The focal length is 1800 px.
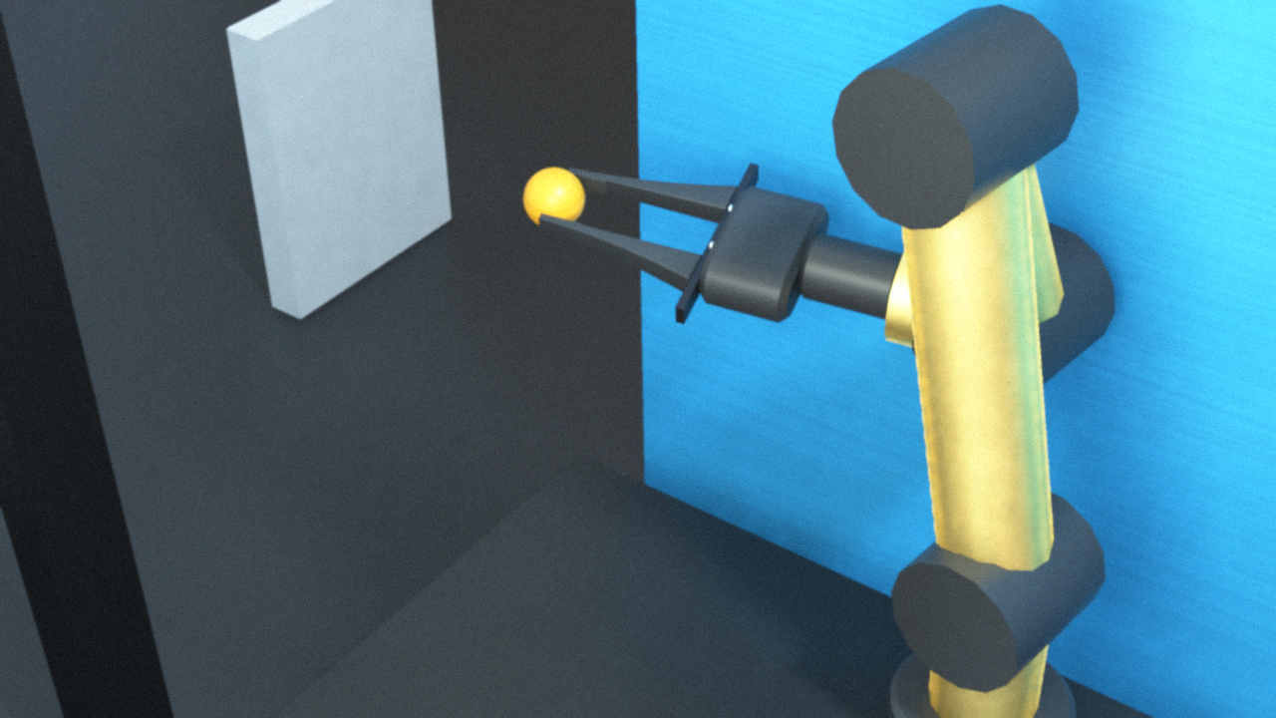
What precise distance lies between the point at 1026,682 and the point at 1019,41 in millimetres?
384

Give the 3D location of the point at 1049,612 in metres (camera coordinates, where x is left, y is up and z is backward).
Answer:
(-0.230, -0.142, -1.007)

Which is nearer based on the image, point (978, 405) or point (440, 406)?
point (978, 405)

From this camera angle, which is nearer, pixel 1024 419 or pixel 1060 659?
pixel 1024 419

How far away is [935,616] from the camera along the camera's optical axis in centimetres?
102.3

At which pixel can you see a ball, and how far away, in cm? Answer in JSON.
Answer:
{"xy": [554, 194], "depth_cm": 115.1}

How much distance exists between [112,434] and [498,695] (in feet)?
5.76

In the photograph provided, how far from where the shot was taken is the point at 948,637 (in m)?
1.02

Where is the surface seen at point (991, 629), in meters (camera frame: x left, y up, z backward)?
(-0.195, -0.150, -0.995)

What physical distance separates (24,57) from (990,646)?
10.697 ft

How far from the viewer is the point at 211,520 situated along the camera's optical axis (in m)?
2.60

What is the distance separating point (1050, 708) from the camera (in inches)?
42.92

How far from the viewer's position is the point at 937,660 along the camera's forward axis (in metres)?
1.04

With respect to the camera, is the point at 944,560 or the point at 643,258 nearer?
the point at 944,560

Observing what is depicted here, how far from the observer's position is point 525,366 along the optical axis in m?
2.88

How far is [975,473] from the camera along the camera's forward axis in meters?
0.97

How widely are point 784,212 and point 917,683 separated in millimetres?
303

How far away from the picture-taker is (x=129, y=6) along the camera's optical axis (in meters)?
3.98
